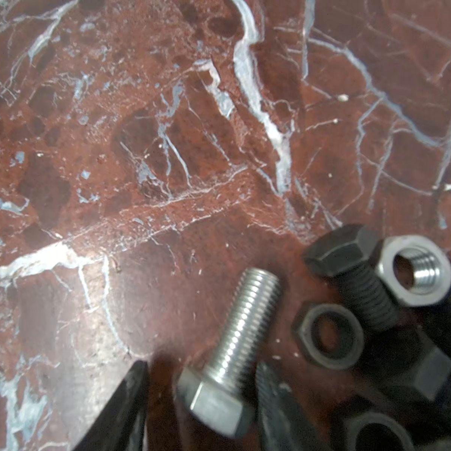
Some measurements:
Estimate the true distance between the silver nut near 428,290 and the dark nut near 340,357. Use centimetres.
4.0 cm
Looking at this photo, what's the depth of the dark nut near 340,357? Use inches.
3.4 in
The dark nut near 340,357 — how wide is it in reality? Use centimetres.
2.3 cm
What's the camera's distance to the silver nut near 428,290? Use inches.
3.6 in
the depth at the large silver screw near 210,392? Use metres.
0.091 m
